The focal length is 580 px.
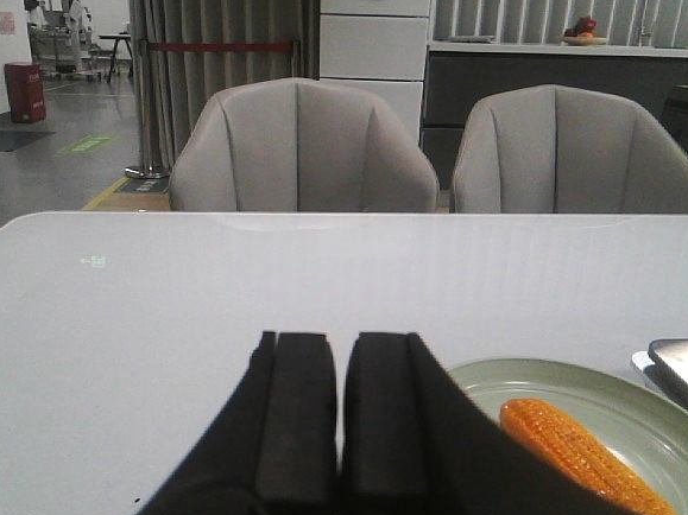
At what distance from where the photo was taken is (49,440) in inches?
15.55

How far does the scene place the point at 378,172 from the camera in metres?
1.111

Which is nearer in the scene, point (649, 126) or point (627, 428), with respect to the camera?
point (627, 428)

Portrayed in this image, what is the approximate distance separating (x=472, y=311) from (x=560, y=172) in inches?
28.71

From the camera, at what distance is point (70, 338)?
1.699 ft

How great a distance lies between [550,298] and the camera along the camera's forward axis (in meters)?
0.625

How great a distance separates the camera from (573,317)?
1.921ft

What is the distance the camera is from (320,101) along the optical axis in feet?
3.746

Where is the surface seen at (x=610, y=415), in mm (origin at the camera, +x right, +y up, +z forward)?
(189, -113, 423)

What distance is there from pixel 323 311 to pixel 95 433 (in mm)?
241

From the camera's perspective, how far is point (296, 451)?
3.16 inches

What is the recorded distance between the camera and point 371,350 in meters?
0.107

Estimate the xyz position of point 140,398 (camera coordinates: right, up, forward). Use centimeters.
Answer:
(-15.2, -10.5, 44.3)

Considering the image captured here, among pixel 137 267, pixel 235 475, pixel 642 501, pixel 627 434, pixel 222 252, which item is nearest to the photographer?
pixel 235 475

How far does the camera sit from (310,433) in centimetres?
8.4

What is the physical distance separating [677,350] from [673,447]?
0.094 metres

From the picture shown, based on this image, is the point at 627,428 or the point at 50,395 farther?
the point at 50,395

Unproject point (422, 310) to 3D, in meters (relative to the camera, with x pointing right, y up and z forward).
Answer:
(0.079, -0.053, 0.590)

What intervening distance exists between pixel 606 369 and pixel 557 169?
0.792 meters

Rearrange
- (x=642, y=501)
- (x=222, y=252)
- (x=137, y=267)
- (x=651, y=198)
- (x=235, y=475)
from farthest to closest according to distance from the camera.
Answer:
(x=651, y=198)
(x=222, y=252)
(x=137, y=267)
(x=642, y=501)
(x=235, y=475)

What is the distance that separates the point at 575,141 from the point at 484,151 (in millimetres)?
206

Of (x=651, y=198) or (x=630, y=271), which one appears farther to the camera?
(x=651, y=198)

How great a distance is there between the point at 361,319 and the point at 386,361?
0.466 meters
